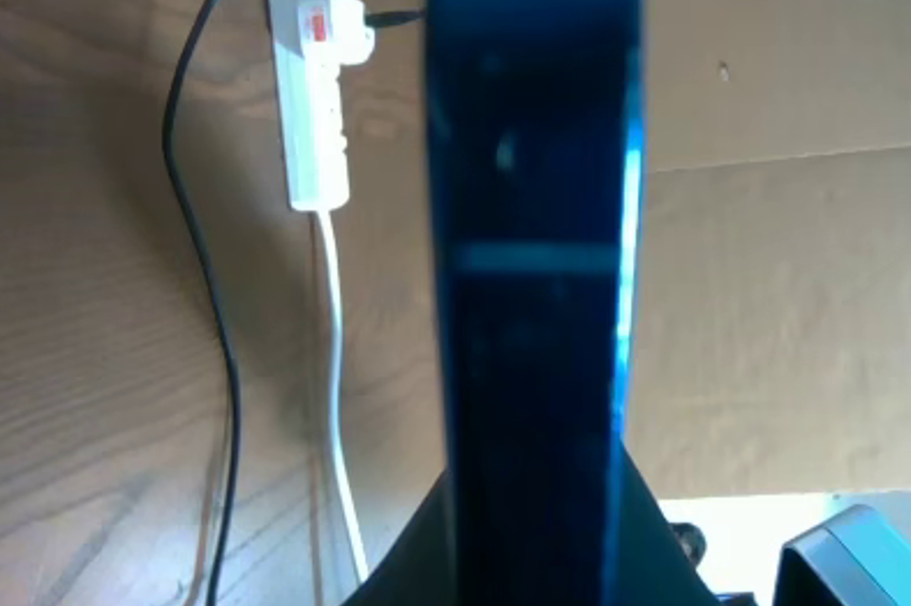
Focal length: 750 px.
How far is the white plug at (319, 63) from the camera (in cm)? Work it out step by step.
Real span ≈ 6.2 cm
Opposite edges: (276, 68), (366, 59)
Span in the image = √((366 - 276)² + (68 - 59)²) = 90 px
Depth = focal length · real span / span in the image = 750 · 6.2 / 90 = 51.7 cm
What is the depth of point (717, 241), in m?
0.909
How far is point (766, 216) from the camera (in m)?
0.899
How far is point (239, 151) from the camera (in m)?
0.464
